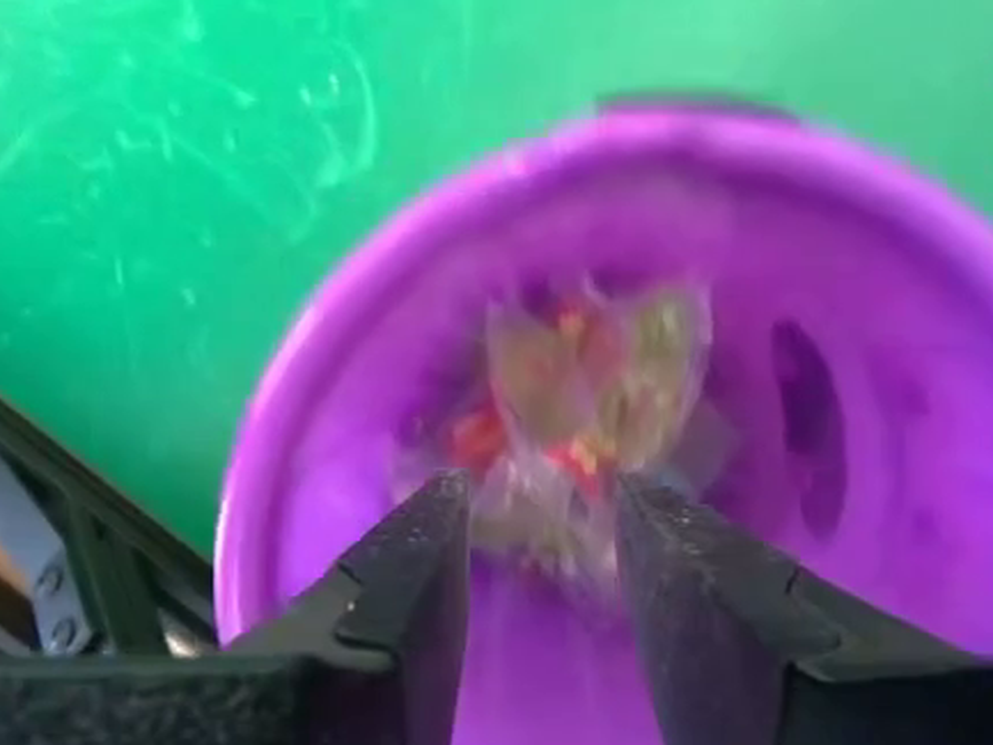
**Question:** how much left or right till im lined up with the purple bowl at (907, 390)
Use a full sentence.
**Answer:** Relative to the jaws, the side-to-side position of the purple bowl at (907, 390) is 8.6 cm to the right.

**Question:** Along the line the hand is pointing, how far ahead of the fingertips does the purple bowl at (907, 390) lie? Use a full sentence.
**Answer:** To be level with the purple bowl at (907, 390), the gripper must still advance 5.9 cm.

